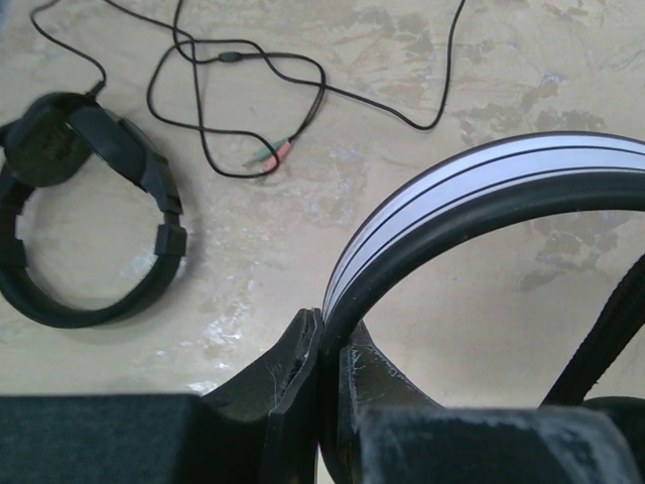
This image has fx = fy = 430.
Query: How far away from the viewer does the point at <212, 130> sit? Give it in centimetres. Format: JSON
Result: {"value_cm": 41.1}
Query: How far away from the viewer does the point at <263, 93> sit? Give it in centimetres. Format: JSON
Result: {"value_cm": 41.7}
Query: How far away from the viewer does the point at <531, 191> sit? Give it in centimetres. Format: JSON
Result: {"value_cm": 8.8}
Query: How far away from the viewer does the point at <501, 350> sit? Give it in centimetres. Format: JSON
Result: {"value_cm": 33.2}
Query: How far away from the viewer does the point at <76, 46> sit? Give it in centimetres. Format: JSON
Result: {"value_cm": 46.0}
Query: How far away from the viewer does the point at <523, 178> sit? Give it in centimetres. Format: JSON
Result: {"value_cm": 9.2}
